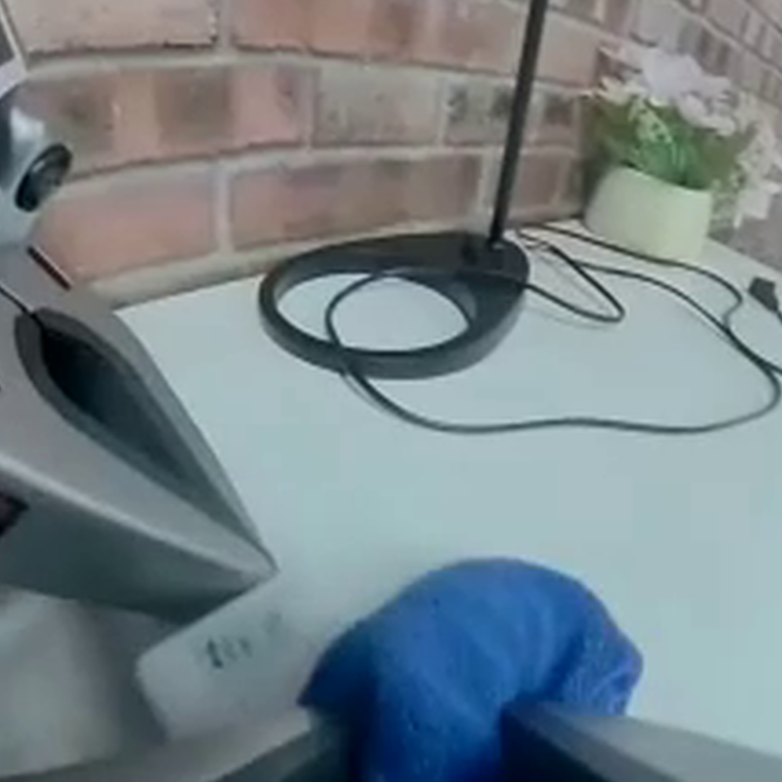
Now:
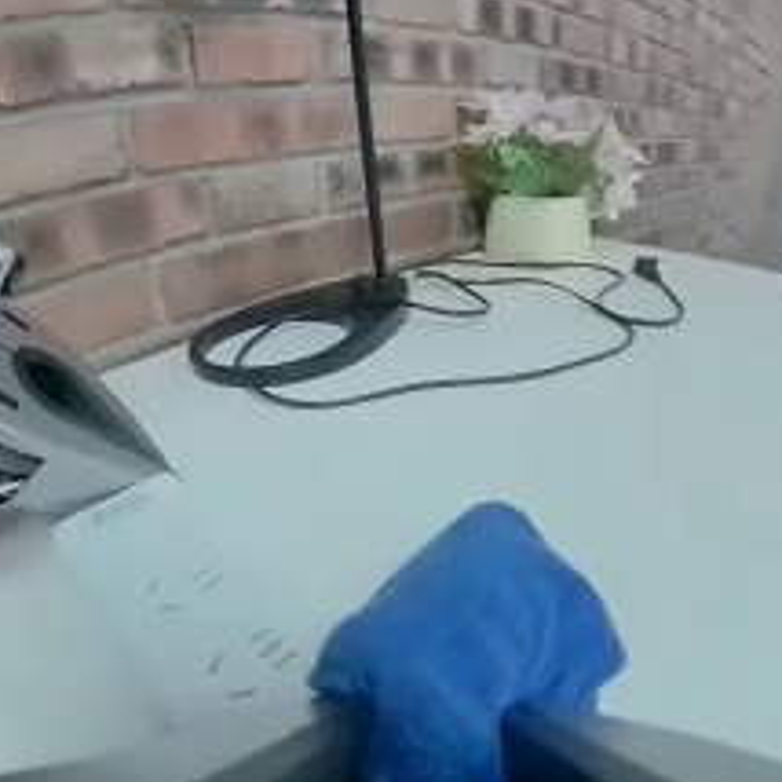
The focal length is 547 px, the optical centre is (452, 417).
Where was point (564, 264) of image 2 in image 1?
[675, 264]
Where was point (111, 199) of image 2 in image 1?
[188, 73]
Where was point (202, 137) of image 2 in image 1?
[321, 16]
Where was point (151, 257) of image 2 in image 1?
[223, 161]
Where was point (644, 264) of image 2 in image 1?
[760, 286]
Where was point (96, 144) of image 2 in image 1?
out of view
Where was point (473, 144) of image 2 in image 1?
[608, 101]
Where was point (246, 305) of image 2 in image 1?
[328, 242]
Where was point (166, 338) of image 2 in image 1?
[224, 268]
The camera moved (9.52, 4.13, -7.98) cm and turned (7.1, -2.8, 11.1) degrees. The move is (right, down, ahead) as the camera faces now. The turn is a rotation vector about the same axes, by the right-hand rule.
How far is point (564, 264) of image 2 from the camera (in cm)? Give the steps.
In image 1: (675, 264)
Lens distortion: too large to triangulate
Estimated depth ~ 60.7 cm
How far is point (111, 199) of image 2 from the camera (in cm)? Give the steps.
In image 1: (188, 73)
Lens distortion: too large to triangulate
Estimated depth ~ 35.2 cm
